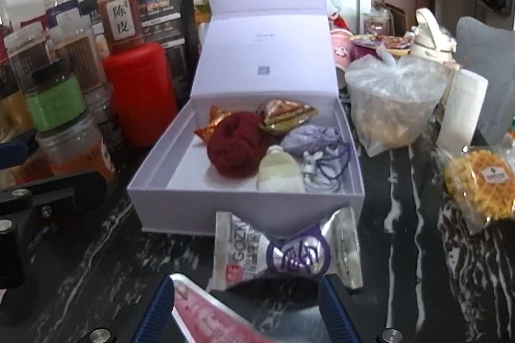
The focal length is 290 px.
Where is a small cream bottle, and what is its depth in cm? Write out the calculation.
Pixel: (281, 171)
Opposite edges: (258, 170), (300, 168)
Apparent size = √((300 - 258)² + (170 - 168)²) = 42 px
True size ≈ 4.8 cm
Distance from the camera = focal length × true size / apparent size = 290 × 4.8 / 42 = 33.1 cm
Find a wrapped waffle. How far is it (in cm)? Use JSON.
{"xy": [481, 185], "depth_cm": 23.4}
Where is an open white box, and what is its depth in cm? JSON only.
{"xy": [158, 195], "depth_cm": 26.4}
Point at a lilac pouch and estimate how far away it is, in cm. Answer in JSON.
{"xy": [309, 138], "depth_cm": 34.3}
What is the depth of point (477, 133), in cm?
40.1
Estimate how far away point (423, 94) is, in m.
0.308
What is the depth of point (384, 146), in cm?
36.2
